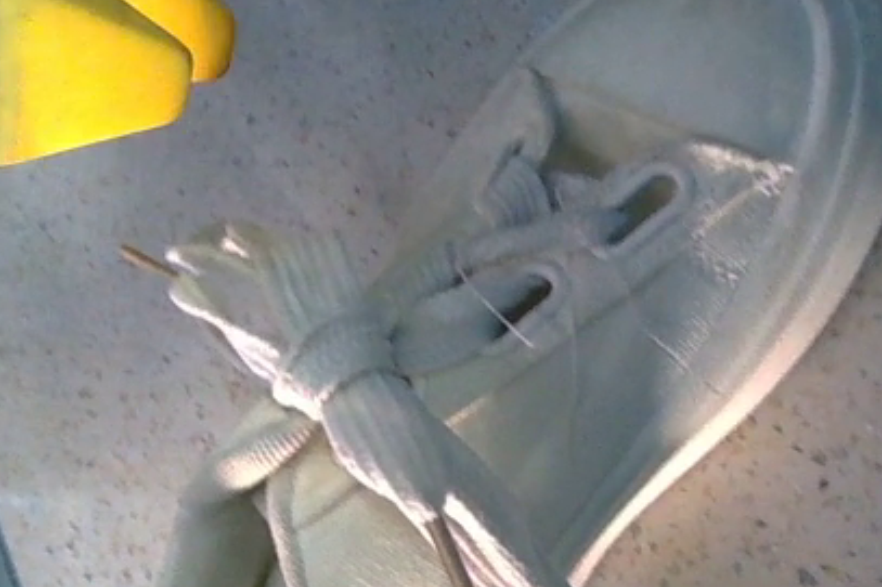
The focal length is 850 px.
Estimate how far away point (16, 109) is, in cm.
14.5
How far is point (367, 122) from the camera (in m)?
0.28
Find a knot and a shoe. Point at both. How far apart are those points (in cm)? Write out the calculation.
Knot: pixel (352, 347), depth ≈ 15.3 cm
Shoe: pixel (649, 217), depth ≈ 16.7 cm
Difference in the image plane ≈ 6.2 cm
Depth difference = 16.7 - 15.3 = 1.4 cm
Total distance = sqrt(difference in the image plane^2 + depth difference^2) = sqrt(6.2^2 + 1.4^2) = 6.4 cm
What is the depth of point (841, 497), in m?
0.19
